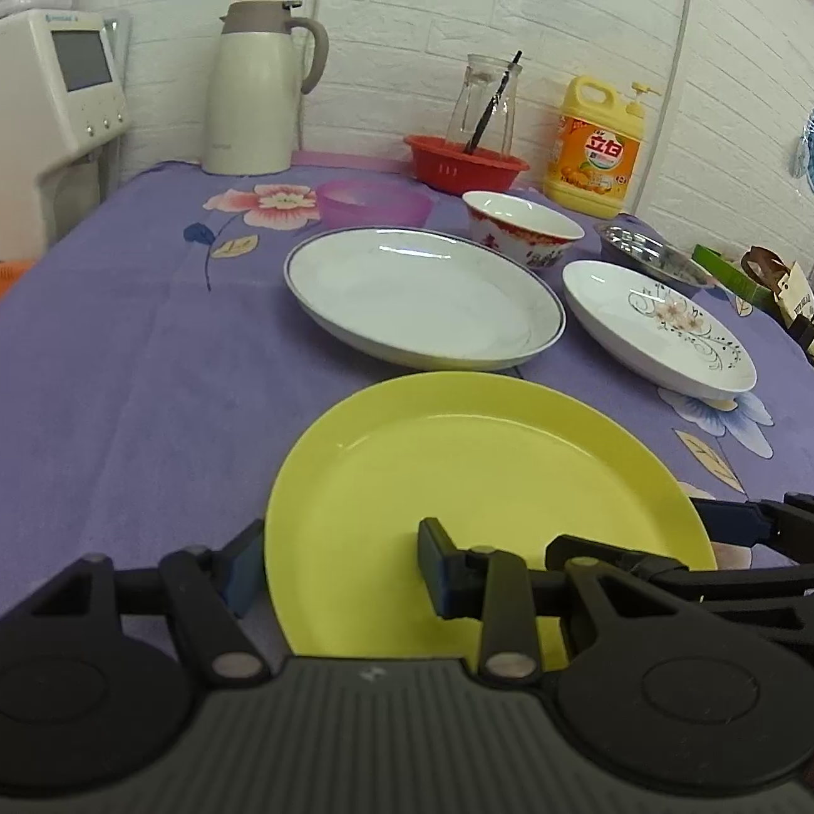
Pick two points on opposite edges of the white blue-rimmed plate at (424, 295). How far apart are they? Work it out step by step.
Physical size ~ 16.7 cm
Edges: (283, 268), (563, 331)
Size in pixels = sqrt((563 - 283)**2 + (331 - 268)**2) = 287 px
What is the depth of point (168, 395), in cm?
21.0
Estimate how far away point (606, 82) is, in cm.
60.1
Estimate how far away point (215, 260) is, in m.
0.33
